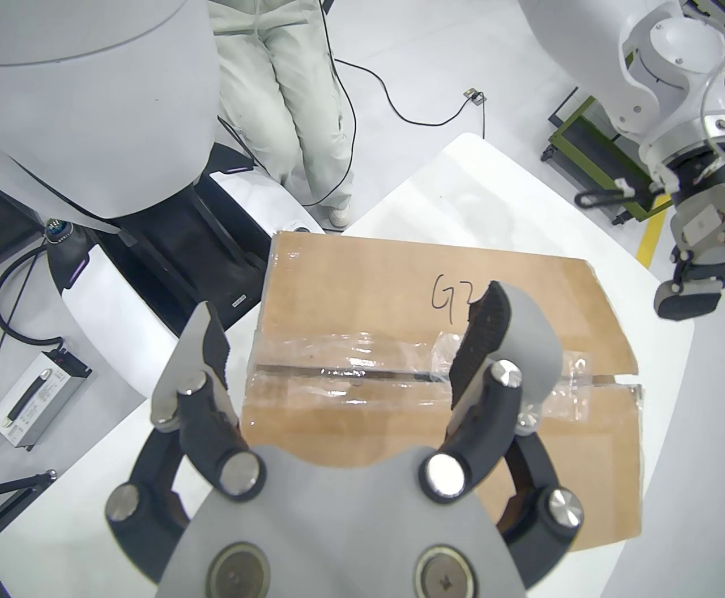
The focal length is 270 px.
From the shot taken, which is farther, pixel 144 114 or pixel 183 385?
pixel 144 114

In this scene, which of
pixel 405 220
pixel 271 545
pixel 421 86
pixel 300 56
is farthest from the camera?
pixel 421 86

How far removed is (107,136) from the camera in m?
0.196

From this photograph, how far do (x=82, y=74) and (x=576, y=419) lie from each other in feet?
1.402

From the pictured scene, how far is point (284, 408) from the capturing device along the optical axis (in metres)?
0.173

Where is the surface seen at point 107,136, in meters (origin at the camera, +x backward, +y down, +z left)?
(-0.196, -0.122, 0.187)

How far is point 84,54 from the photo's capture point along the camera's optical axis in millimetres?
140

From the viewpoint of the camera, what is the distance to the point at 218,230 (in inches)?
25.91

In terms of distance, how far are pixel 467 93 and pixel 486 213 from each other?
61.05 inches

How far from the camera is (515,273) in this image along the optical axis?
0.239 m

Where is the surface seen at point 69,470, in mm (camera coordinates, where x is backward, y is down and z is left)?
(-281, 204, 319)

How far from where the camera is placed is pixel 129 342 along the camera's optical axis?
0.558 meters

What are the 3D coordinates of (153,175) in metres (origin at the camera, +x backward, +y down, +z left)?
(-0.263, -0.118, 0.197)

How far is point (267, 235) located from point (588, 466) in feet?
2.215

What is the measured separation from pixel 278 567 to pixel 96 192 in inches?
13.06

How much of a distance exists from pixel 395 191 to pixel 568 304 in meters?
0.325

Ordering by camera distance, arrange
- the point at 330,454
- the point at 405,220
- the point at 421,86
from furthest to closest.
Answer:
the point at 421,86 > the point at 405,220 > the point at 330,454

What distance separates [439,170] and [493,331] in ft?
1.607

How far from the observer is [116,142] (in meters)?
0.205

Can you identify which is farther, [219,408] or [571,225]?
[571,225]

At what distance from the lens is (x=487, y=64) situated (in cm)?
167.2

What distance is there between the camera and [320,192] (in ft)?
2.930
